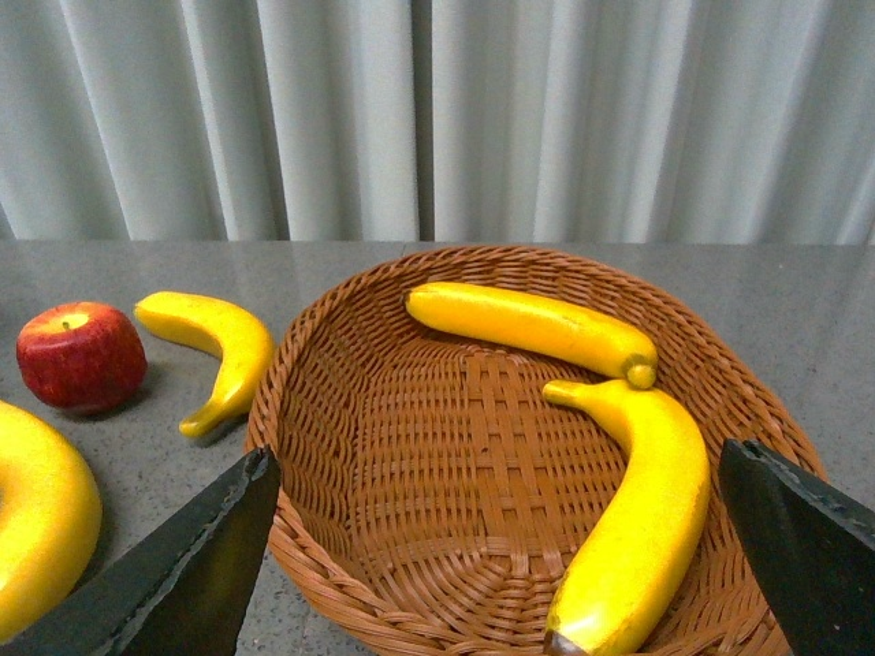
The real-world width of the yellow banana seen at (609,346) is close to 3.8 cm.
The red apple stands 6.4 cm high.
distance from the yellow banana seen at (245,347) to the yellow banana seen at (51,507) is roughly 14.8 cm
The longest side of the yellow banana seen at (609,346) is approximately 17.2 cm.
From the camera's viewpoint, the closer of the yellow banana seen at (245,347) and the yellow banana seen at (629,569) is the yellow banana seen at (629,569).
